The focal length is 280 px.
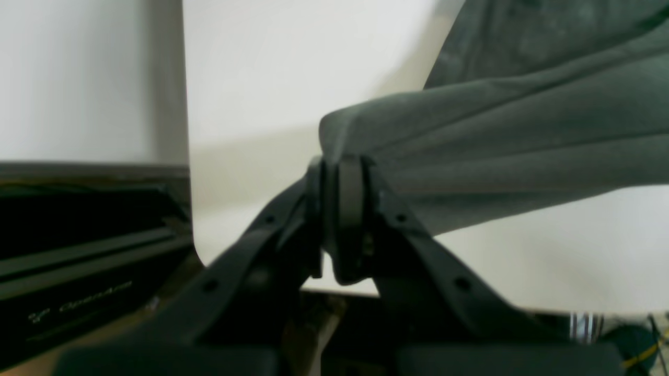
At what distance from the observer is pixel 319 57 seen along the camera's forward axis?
265 mm

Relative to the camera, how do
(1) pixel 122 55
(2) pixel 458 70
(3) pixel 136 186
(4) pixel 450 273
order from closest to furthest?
1. (4) pixel 450 273
2. (2) pixel 458 70
3. (1) pixel 122 55
4. (3) pixel 136 186

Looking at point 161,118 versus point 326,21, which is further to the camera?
point 161,118

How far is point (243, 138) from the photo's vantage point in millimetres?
289

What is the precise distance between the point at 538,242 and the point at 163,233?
3.706ft

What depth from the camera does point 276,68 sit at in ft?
0.91

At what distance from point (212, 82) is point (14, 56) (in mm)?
238

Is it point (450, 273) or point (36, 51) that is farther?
point (36, 51)

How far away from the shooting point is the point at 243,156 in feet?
0.95

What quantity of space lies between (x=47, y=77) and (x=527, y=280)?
563mm

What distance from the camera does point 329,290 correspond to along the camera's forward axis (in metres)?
0.28

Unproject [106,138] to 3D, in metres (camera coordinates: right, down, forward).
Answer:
(-0.339, -0.077, 0.407)

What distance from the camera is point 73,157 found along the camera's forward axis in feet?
1.24

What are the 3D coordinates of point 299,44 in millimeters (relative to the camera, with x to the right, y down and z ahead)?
(-38, -140, 269)

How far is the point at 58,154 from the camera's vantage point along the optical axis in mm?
363

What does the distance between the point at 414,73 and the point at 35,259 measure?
94.0 cm

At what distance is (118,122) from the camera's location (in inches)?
16.37

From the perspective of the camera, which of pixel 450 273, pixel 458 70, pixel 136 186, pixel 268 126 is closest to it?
pixel 450 273

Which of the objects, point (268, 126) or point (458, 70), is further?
point (268, 126)

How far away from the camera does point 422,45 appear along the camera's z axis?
0.24 m

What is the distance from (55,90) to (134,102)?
9.1 cm

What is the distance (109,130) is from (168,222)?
0.76 m

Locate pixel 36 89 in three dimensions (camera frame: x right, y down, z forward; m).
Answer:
(-0.364, -0.122, 0.332)
